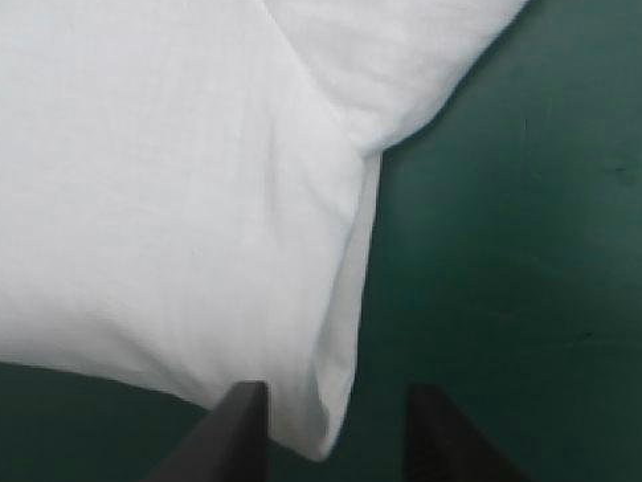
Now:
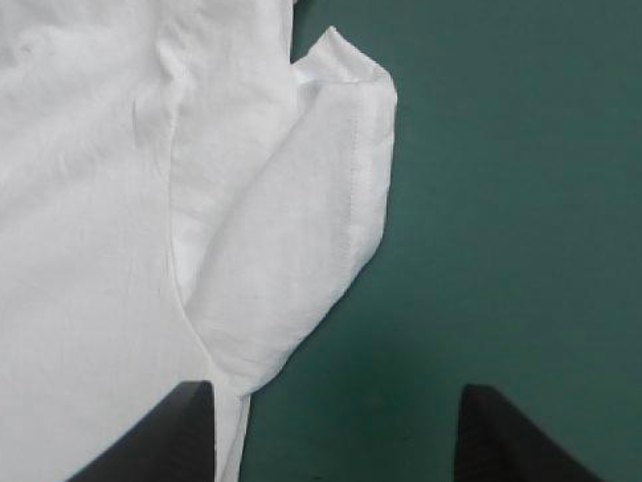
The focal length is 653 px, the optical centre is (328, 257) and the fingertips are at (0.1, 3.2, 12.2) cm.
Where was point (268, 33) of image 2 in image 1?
out of view
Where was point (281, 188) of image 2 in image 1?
out of view
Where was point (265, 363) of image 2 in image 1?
[411, 86]
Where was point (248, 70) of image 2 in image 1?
out of view
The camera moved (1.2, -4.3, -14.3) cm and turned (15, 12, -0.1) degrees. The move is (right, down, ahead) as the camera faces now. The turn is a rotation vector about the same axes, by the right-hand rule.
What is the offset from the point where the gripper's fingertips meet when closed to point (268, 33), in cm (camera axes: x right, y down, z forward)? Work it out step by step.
Same point in image 1: out of view, so can't triangulate
Estimated depth ≈ 30.0 cm
Right of the camera = (x - centre x) * depth / focal length = (268 - 328) * 30.0 / 653 = -2.8 cm
Down from the camera = (y - centre y) * depth / focal length = (33 - 257) * 30.0 / 653 = -10.3 cm
Offset = (right, down, depth) - fingertips = (-2.8, -10.3, 30.0) - (0.1, 3.2, 12.2) = (-2.9, -13.5, 17.8) cm
If I closed now, would that point be between the fingertips? no
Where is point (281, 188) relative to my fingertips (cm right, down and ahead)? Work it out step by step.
Same point in image 1: out of view, so can't triangulate
Estimated depth ≈ 29.8 cm
Right of the camera = (x - centre x) * depth / focal length = (281 - 328) * 29.8 / 653 = -2.1 cm
Down from the camera = (y - centre y) * depth / focal length = (188 - 257) * 29.8 / 653 = -3.1 cm
Offset = (right, down, depth) - fingertips = (-2.1, -3.1, 29.8) - (0.1, 3.2, 12.2) = (-2.2, -6.3, 17.6) cm
If I closed now, would that point be between the fingertips? no
